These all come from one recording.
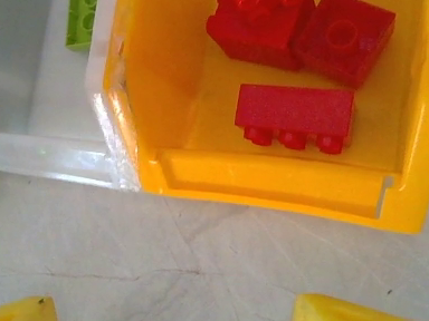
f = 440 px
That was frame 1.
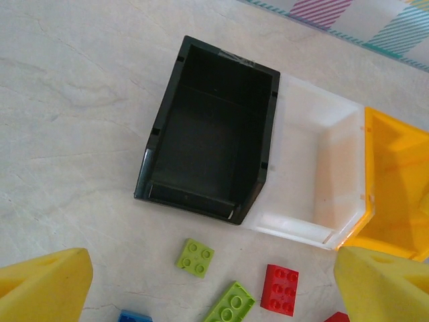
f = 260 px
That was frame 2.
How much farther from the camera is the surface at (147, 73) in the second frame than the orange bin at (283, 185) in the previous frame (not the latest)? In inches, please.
7
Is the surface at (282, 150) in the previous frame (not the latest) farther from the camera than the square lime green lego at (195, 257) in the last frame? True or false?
false
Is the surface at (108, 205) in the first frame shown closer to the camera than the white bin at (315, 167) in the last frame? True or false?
true
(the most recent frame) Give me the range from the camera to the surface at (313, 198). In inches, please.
14
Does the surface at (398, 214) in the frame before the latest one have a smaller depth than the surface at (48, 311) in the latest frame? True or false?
false
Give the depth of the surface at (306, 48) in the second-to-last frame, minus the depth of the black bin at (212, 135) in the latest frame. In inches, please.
-6
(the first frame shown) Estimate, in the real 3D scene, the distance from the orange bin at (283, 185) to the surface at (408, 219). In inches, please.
2
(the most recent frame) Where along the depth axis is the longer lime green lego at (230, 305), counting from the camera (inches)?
11
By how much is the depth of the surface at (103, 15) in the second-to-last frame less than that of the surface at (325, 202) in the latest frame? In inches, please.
6
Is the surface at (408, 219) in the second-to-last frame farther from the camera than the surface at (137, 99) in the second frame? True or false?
false
